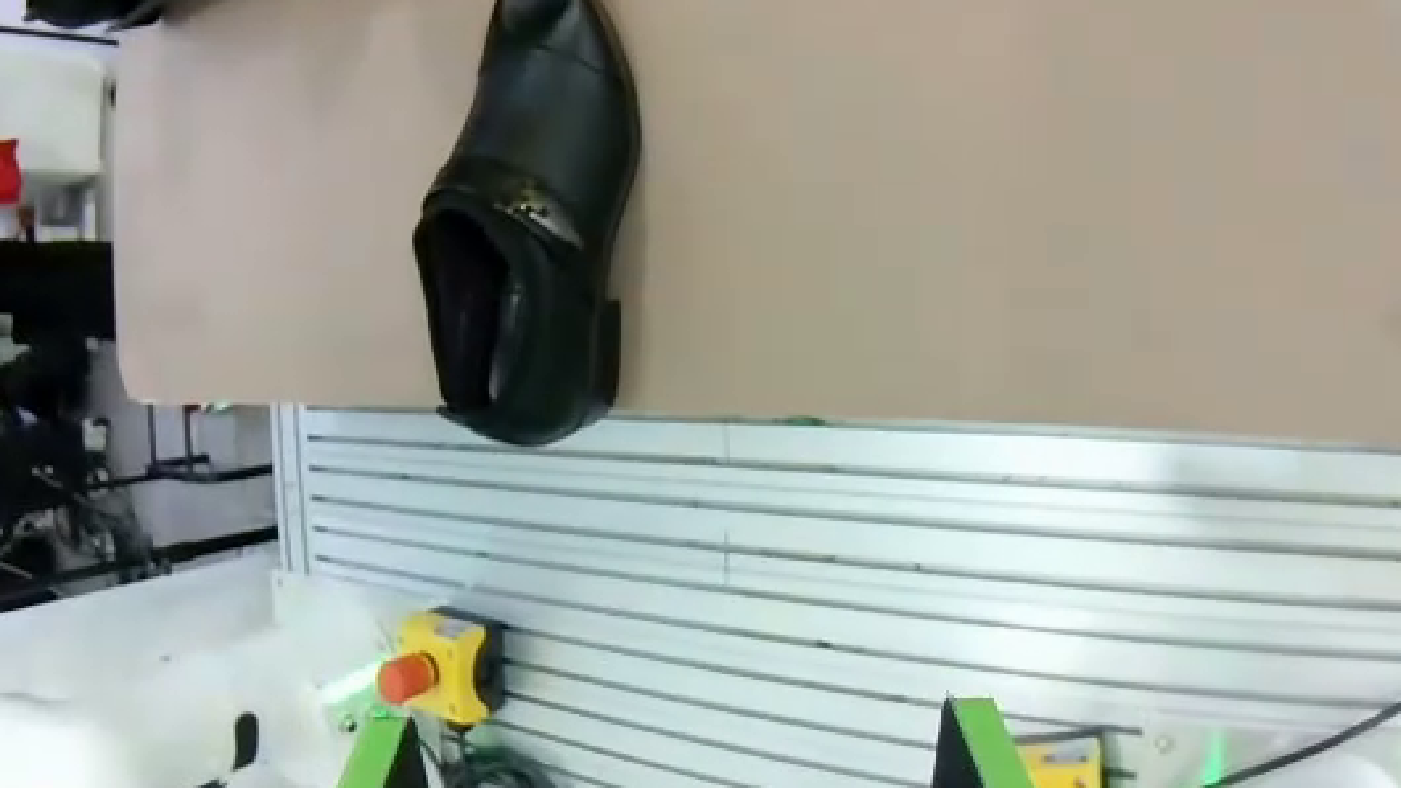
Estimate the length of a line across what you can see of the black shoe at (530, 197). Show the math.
True span ~ 10.1 cm
Opposite edges: (430, 188), (623, 206)
Span in the image = sqrt((623 - 430)**2 + (206 - 188)**2) = 194 px
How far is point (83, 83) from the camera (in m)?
2.446
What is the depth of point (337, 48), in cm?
61.9
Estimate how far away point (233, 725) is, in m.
0.716
